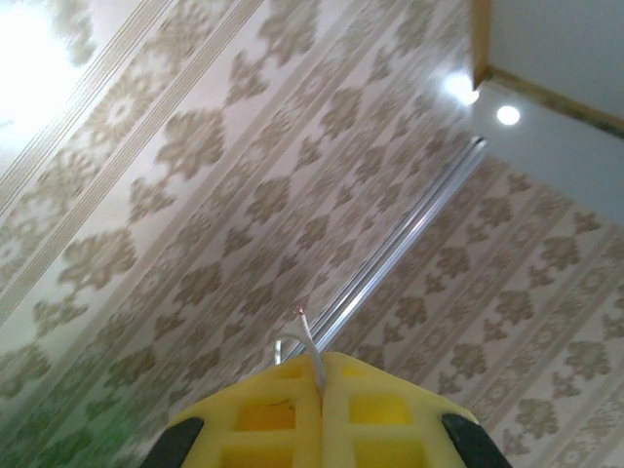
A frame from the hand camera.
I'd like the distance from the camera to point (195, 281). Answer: Close to 45.2 centimetres.
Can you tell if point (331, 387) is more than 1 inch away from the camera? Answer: Yes
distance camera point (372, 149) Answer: Depth: 55.6 centimetres.
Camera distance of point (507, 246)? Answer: I'd estimate 75.5 centimetres.
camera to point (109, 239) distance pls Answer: About 33.1 centimetres from the camera.
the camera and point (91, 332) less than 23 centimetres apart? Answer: No
